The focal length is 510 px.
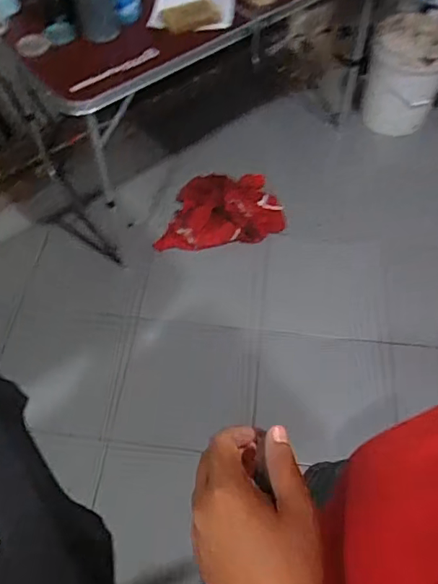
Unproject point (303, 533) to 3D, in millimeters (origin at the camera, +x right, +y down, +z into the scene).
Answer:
(49, 142, 308)

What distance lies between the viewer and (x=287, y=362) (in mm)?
1617

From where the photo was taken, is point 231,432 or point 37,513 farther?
point 37,513

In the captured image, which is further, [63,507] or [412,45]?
[412,45]

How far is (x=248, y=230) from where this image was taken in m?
1.786

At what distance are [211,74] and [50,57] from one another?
821 millimetres

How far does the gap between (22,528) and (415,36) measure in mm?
2112

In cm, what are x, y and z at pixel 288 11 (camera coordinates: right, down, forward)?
(19.5, -78.4, 141.2)

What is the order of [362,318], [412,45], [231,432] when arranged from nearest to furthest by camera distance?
[231,432], [362,318], [412,45]

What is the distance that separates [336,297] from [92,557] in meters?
1.550

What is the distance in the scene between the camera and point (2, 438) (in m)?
0.539

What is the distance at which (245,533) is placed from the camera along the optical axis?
0.309m

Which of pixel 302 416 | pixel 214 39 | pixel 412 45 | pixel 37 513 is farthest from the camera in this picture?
pixel 412 45

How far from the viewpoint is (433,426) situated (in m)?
0.356

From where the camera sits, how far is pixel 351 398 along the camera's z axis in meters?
1.634

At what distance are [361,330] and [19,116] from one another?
1456 millimetres

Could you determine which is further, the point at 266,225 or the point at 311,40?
the point at 311,40

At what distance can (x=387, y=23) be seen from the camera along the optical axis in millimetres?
1816

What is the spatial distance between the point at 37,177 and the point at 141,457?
111.8cm

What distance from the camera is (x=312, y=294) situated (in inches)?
75.64

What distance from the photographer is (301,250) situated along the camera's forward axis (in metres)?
1.881

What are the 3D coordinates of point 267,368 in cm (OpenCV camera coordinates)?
(14.9, 23.7, 160.6)

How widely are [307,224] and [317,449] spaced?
802 millimetres
